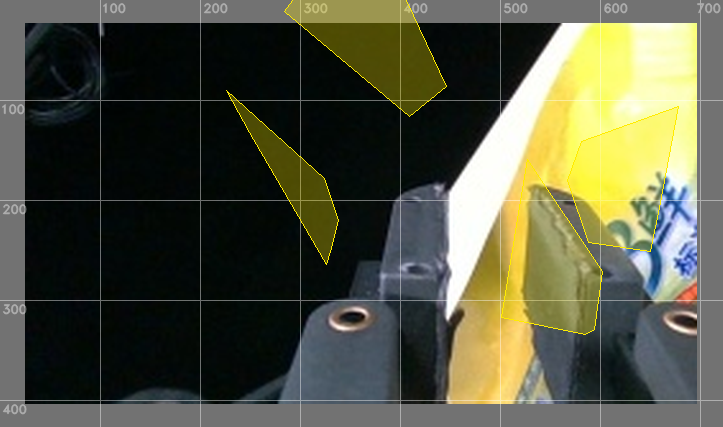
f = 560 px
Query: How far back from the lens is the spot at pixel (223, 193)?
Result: Around 39.1 inches
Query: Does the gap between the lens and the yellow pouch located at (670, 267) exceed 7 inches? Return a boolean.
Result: False
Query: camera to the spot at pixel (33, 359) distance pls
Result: Around 37.5 inches
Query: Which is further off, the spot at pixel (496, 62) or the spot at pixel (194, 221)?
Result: The spot at pixel (496, 62)
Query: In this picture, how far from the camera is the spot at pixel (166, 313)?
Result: Around 40.0 inches
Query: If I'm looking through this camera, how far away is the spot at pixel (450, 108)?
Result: Around 45.1 inches
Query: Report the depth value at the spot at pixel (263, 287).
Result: Around 42.1 inches
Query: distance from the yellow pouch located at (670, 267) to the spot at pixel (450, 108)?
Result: Around 40.9 inches
